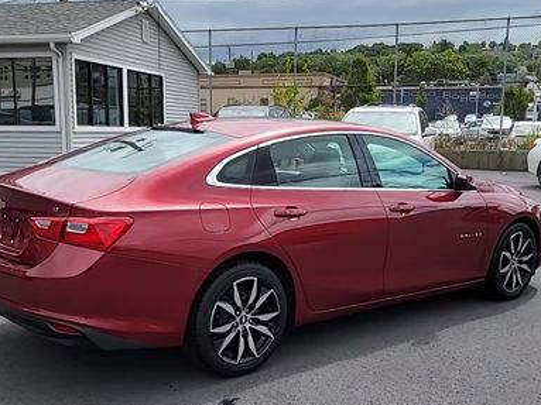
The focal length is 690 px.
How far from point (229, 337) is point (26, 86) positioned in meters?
12.6

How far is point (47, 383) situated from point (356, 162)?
2522 mm

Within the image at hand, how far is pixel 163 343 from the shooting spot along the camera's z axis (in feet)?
12.7

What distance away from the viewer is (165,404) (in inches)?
148

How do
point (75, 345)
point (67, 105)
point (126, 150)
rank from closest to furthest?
point (75, 345), point (126, 150), point (67, 105)

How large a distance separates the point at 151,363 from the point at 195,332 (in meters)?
0.63

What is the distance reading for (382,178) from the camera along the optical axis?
4.97 meters

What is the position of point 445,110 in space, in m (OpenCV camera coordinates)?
(9.21, -4.81, 36.27)

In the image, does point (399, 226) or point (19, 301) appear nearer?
point (19, 301)

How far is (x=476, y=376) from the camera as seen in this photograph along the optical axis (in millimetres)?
4198

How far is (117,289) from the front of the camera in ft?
12.0

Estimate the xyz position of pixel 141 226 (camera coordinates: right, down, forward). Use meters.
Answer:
(-0.70, 0.13, 3.74)

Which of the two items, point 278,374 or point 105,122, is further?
point 105,122

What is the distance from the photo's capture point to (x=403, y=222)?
4897 mm

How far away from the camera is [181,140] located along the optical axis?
466 cm

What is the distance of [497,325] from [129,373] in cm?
282

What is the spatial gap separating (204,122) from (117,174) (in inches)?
42.8

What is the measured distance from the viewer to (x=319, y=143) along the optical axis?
15.8 feet

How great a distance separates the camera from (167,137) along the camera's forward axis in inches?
189

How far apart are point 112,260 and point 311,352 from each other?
64.8 inches

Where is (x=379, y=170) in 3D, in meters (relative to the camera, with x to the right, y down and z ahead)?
(0.79, -0.24, 5.00)

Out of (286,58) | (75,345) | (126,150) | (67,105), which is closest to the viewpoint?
(75,345)

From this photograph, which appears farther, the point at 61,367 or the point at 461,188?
the point at 461,188
